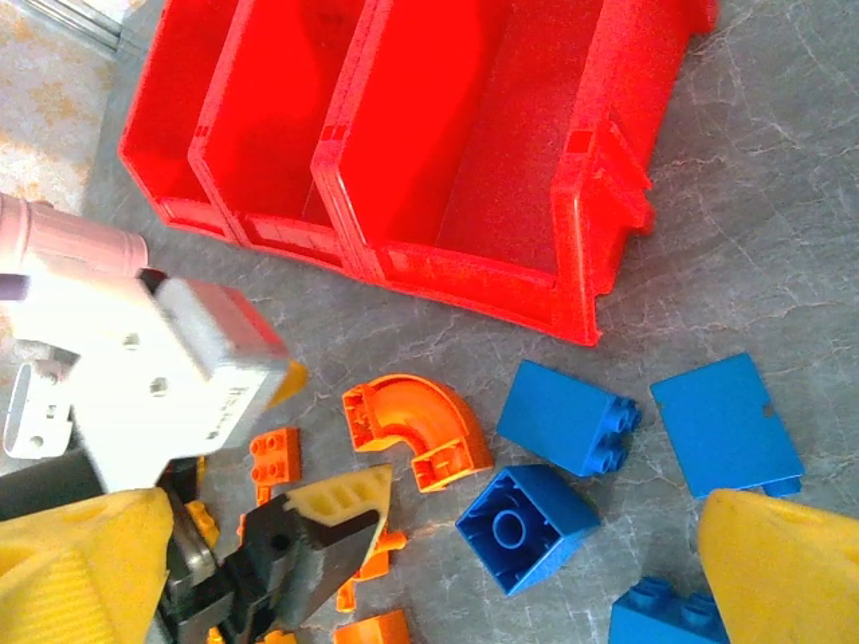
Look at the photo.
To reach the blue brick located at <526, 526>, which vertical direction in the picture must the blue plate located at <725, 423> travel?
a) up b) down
b

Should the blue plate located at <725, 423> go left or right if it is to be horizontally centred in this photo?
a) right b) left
b

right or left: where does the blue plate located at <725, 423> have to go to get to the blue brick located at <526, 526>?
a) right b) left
b

